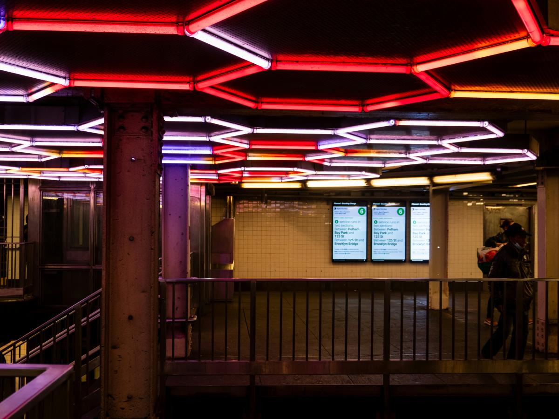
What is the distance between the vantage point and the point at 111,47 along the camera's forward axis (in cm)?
313

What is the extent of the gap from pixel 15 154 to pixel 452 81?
6.74m

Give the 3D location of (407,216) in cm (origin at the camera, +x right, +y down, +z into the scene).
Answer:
(366, 19, 1293)

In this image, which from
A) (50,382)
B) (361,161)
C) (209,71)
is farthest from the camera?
(361,161)

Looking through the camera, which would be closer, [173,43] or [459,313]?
[173,43]

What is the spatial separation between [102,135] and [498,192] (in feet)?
35.1

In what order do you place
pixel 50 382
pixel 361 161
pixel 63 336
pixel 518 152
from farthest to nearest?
pixel 361 161
pixel 518 152
pixel 63 336
pixel 50 382

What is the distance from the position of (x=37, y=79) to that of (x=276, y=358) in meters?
4.12

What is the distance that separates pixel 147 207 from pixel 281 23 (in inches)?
81.0

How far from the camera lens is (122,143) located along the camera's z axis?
3996 mm

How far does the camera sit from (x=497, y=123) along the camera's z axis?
525cm

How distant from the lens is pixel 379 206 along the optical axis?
1291cm

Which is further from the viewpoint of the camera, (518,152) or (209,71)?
(518,152)

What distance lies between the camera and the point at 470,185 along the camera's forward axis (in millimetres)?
9242

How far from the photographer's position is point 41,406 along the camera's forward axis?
201cm

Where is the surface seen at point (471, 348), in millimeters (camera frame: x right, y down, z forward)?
(2767, 2002, 6496)

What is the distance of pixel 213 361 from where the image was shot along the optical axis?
4.61 metres

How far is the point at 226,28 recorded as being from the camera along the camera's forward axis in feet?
9.12

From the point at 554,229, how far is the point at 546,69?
3.92m

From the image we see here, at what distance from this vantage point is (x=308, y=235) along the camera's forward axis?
1276 centimetres

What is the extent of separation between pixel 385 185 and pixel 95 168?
6.04 meters

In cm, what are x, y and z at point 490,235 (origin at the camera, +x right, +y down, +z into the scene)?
(608, 74, 1298)

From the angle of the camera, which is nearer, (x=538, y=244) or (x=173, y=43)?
(x=173, y=43)
